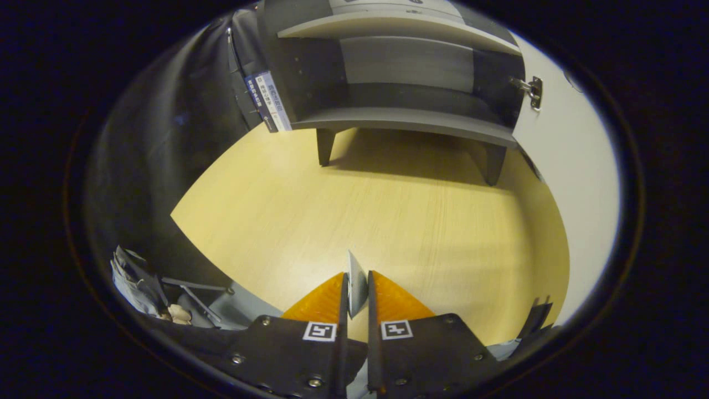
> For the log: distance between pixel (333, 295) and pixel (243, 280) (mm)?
222 mm.
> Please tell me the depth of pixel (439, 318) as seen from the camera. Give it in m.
0.068 m.
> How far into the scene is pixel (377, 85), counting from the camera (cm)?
33.7 cm.
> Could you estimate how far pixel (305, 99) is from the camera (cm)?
23.6 cm.
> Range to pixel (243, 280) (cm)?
22.7 cm.
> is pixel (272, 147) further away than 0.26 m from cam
Yes.
